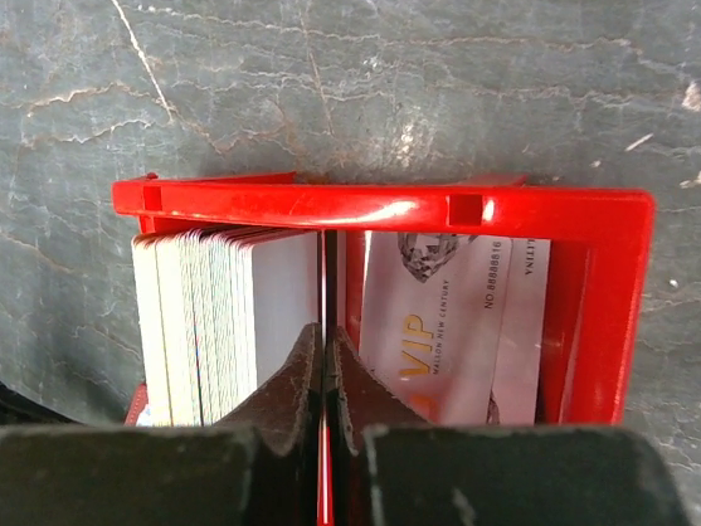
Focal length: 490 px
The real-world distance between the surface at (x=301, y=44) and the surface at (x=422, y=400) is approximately 15 cm.
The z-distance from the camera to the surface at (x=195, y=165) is 23 cm.
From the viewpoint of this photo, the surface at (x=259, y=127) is 21 cm away.
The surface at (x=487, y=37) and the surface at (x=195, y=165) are 14 cm apart.
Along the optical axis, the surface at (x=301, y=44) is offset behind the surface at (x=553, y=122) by 3 cm.
